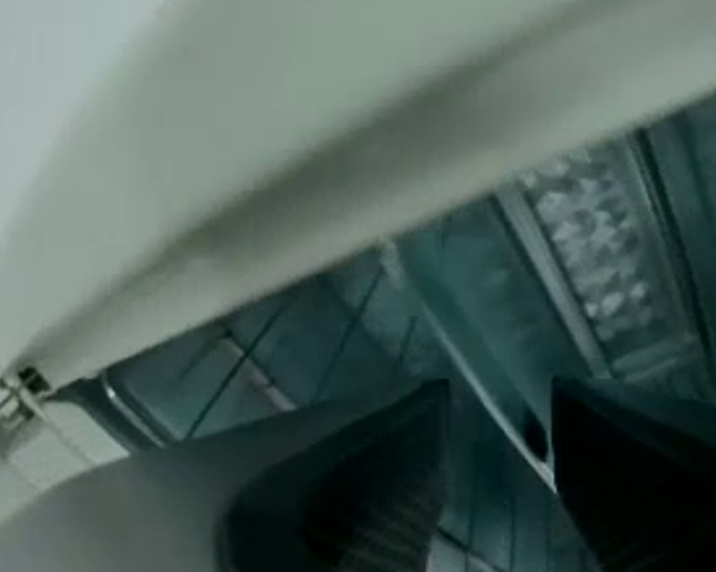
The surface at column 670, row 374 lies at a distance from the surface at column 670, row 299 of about 8.9 centimetres.
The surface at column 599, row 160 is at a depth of 23.1 centimetres.
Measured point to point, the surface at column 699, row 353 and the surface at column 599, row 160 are 21.2 centimetres apart.
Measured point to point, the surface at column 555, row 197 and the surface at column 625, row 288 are 10.5 centimetres apart.
